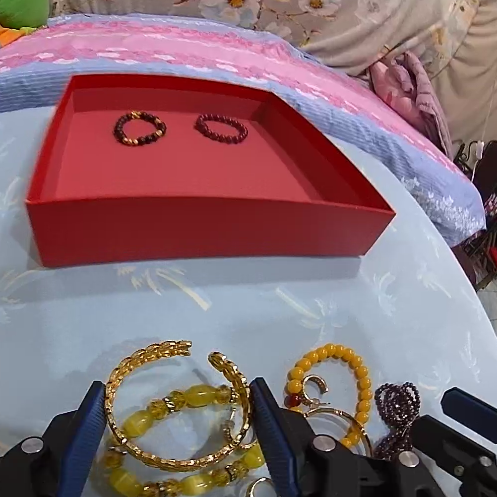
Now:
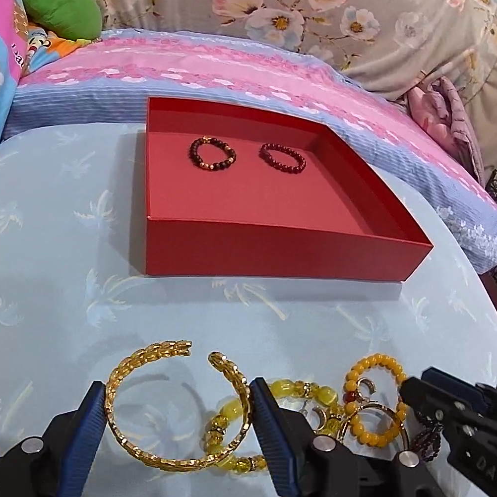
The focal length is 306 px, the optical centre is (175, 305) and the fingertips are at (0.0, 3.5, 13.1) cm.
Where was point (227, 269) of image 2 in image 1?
[142, 253]
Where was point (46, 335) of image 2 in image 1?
out of view
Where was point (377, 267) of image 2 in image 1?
[329, 240]
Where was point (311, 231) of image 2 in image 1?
[248, 202]
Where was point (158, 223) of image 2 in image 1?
[44, 206]
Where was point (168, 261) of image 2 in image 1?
[66, 249]
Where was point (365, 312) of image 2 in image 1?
[314, 294]
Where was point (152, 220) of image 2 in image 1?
[34, 204]
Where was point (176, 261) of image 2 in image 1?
[76, 248]
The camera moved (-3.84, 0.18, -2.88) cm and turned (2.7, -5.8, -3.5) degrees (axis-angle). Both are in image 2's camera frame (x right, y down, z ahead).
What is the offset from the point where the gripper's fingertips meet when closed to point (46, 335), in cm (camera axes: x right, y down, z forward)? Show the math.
Match in image 1: out of view, so can't triangulate
Depth by eye ≈ 17.0 cm
Right of the camera ≈ -7.7 cm
Down from the camera ≈ 1.8 cm
Offset = (right, down, depth) - fingertips = (-7.7, 1.8, 17.0) - (0.0, 3.5, 13.1) = (-7.7, -1.7, 3.9) cm
Between the fingers? no
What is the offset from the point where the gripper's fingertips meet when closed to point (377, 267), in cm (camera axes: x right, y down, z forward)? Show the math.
Match in image 1: (329, 240)
Lens distortion: too large to triangulate
Depth by eye ≈ 20.8 cm
Right of the camera ≈ 16.4 cm
Down from the camera ≈ -3.1 cm
Offset = (right, down, depth) - fingertips = (16.4, -3.1, 20.8) - (0.0, 3.5, 13.1) = (16.4, -6.6, 7.7) cm
Between the fingers? no
